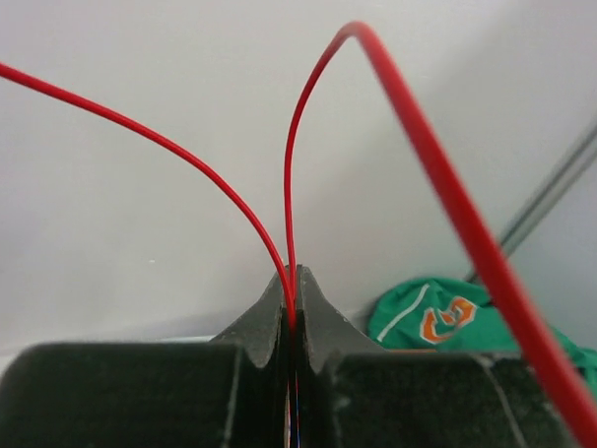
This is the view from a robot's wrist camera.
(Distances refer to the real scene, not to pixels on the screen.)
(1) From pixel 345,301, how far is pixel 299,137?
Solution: I'd say 32.9 cm.
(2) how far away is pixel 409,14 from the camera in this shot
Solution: Somewhere near 29.4 cm.
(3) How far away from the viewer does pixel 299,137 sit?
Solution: Somewhere near 33.2 cm.
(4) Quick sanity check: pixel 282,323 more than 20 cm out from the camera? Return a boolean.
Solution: false
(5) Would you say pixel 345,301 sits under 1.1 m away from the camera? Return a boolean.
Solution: true
